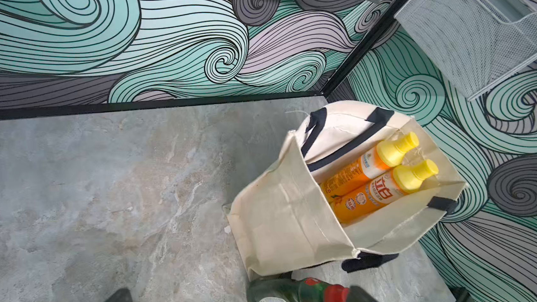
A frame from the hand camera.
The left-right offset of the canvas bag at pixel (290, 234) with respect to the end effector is 7.0cm right.
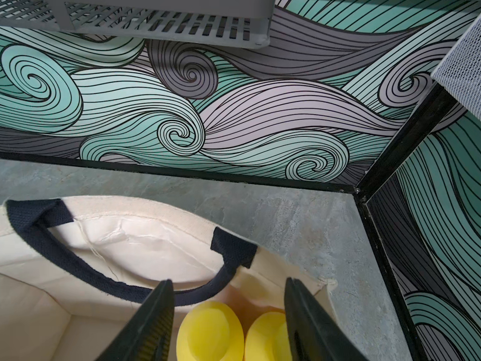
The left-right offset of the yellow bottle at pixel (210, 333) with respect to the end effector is 1.2cm left.
